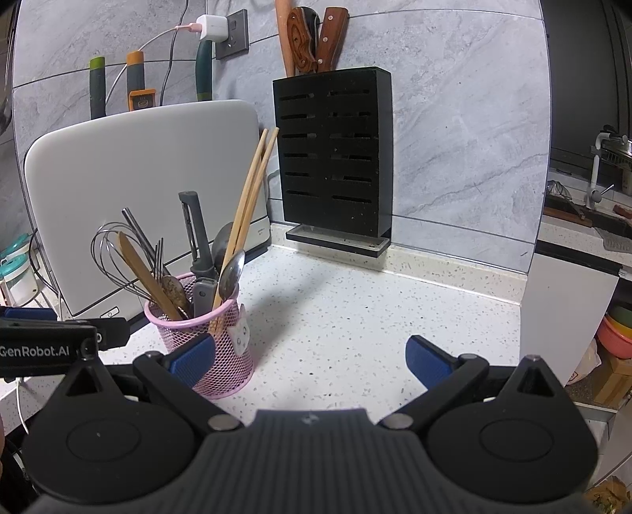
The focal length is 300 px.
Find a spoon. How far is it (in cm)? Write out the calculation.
Position in the image: (231, 273)
Edges: (222, 299), (239, 250)
Size in the image = √((239 − 222)² + (299 − 250)²) = 52 px
Physical size ≈ 4.5 cm
Distance from the camera = focal length × physical size ÷ size in the image = 300 × 4.5 ÷ 52 = 26.0 cm
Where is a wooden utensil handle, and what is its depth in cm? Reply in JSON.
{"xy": [336, 16], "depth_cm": 30.9}
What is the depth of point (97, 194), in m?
0.28
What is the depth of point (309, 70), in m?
0.36
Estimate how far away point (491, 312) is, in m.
0.34
